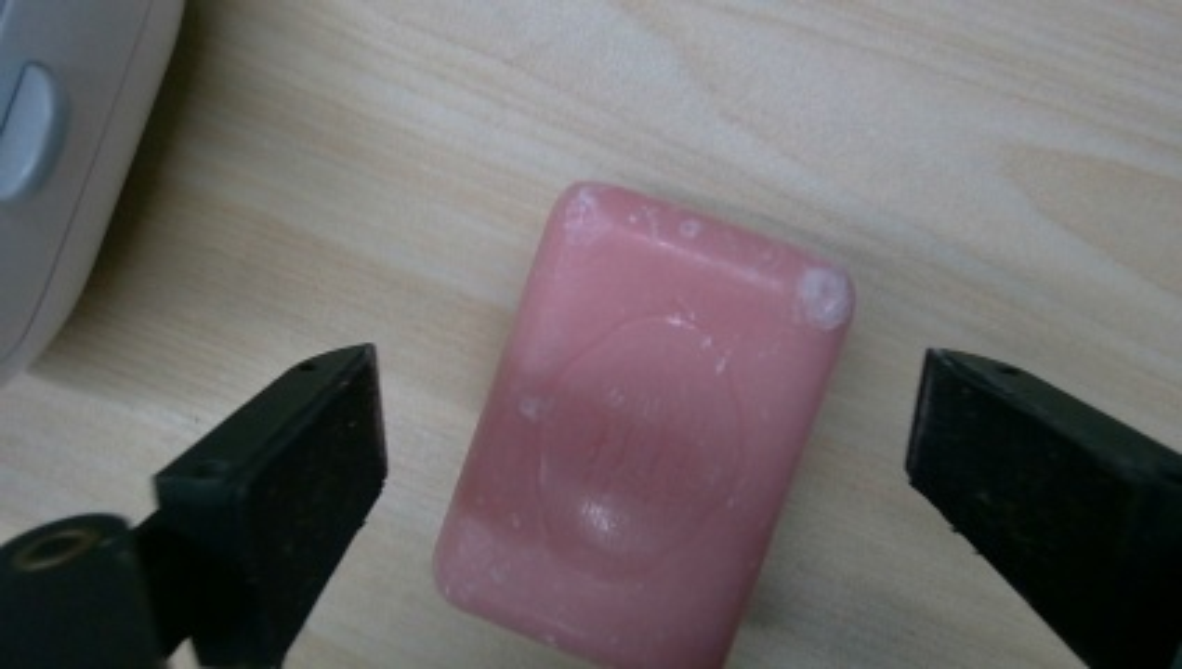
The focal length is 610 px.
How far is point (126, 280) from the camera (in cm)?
13.4
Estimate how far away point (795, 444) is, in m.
0.097
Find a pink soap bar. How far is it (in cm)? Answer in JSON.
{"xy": [642, 425], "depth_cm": 9.6}
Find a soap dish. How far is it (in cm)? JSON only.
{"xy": [54, 154], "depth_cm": 9.4}
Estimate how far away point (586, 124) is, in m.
0.126
